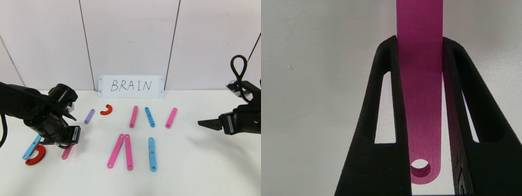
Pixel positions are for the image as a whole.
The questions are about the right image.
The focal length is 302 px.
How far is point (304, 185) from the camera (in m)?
0.189
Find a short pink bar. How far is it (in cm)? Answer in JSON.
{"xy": [419, 34], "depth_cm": 11.5}
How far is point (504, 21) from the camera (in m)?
0.150
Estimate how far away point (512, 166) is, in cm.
7.2
